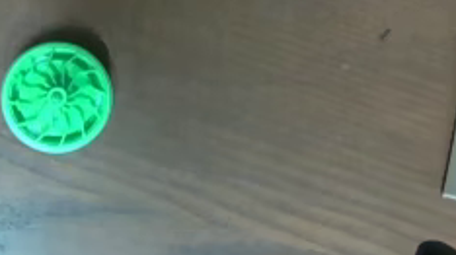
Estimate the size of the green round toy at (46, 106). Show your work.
Actual size ≈ 5.3 cm
Endpoints: (17, 137), (96, 57)
Apparent size = sqrt((96 - 17)^2 + (137 - 57)^2) = 112 px
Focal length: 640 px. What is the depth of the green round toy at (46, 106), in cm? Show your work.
Depth = focal length * actual size / apparent size = 640 * 5.3 / 112 = 30.3 cm
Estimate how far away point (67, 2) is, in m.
0.33
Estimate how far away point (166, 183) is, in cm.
32.5
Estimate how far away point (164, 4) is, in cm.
33.1
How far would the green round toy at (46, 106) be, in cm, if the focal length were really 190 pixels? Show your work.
Depth = focal length * actual size / apparent size = 190 * 5.3 / 112 = 9.0 cm
